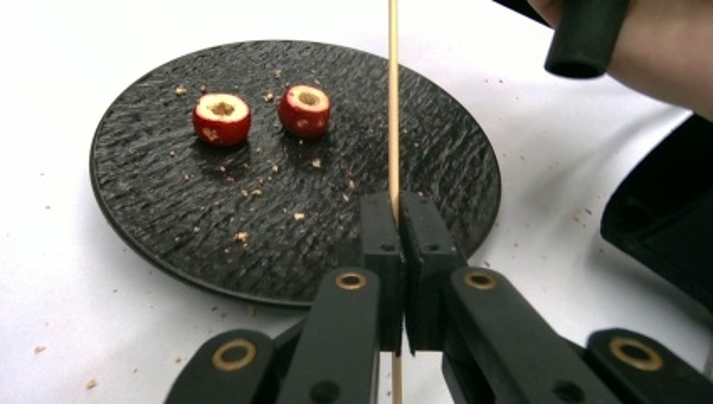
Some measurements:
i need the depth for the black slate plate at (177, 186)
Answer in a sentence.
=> As far as I can tell, the black slate plate at (177, 186) is 0.168m from the camera.
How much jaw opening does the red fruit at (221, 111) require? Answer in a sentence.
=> A grasp on the red fruit at (221, 111) requires a jaw opening of about 0.028m.
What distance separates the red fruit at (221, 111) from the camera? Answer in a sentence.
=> In this image, the depth of the red fruit at (221, 111) is roughly 0.198m.
